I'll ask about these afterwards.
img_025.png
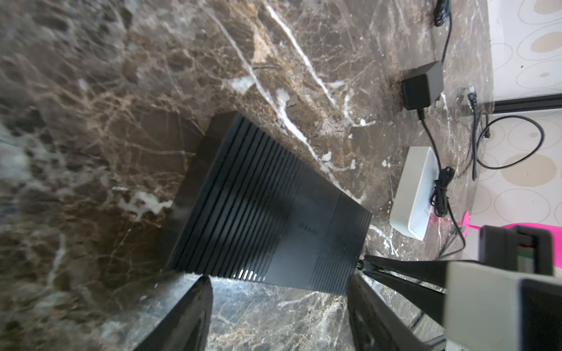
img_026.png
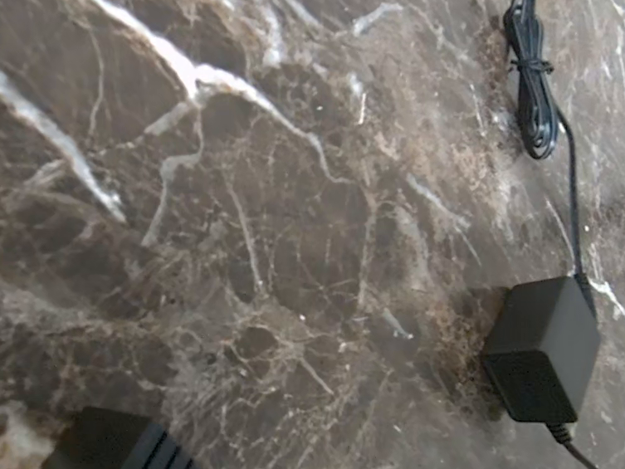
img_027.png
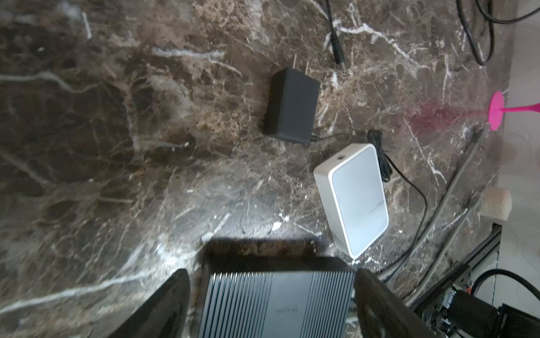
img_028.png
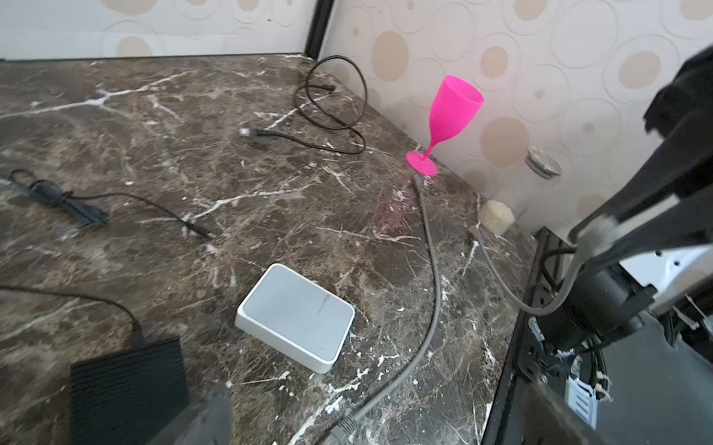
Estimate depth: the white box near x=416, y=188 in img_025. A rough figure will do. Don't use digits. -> Twenty-four centimetres
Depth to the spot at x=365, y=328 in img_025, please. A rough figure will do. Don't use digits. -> Eight centimetres
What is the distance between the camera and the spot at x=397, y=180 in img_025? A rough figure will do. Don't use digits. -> Twenty-five centimetres
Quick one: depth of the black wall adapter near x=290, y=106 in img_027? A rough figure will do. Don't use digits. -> Fifteen centimetres
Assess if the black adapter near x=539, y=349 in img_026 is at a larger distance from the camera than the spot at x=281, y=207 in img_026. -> Yes
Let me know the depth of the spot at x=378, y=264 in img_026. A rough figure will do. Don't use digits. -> Twenty-one centimetres
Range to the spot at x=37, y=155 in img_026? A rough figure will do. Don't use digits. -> Twelve centimetres
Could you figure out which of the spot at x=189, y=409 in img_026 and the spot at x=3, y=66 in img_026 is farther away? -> The spot at x=189, y=409 in img_026
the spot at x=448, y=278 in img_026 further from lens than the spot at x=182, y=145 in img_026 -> Yes
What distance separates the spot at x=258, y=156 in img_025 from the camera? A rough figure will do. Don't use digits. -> Nine centimetres
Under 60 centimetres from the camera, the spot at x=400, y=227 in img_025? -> Yes
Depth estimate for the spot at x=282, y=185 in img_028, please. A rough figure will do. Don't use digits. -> Forty-eight centimetres
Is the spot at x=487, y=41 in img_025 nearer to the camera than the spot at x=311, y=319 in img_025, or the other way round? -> The spot at x=311, y=319 in img_025
